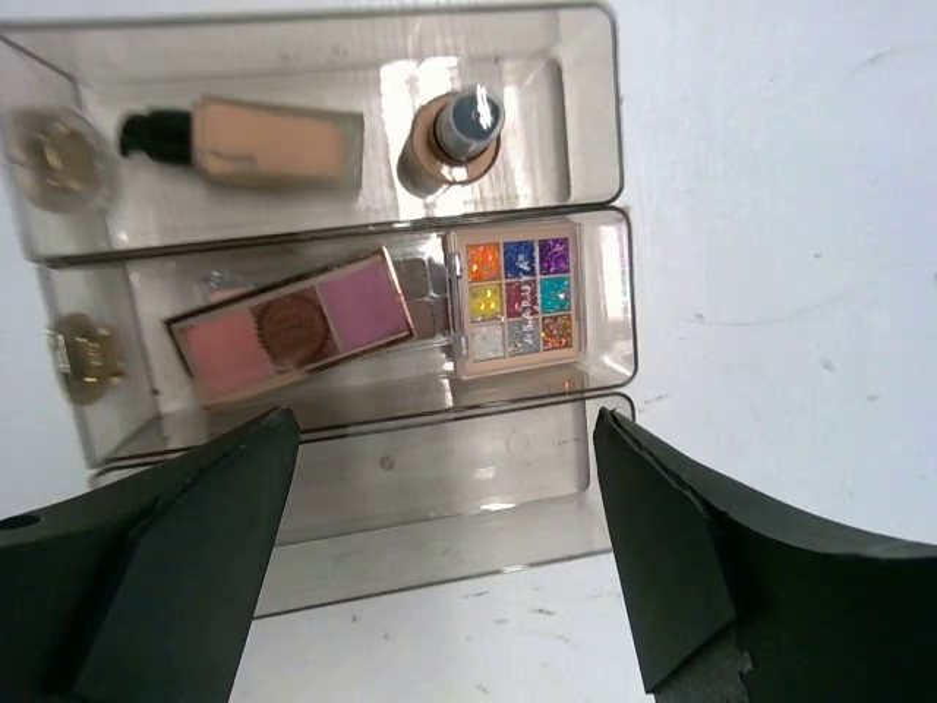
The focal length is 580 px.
[request] What gripper opening do I need for the pinkish palette @ (x=293, y=325)? Give it in cm.
[reply] 4.4 cm
[request] what length is the pinkish palette @ (x=293, y=325)
Give it in cm.
[reply] 10.4 cm
[request] I'd like to know the distance between the small multicoloured palette @ (x=513, y=299) and the pinkish palette @ (x=293, y=325). Give it in cm.
[reply] 10.5 cm
[request] How far does the pinkish palette @ (x=293, y=325) lie from the point of view of this shot? Give it in cm.
[reply] 26.3 cm
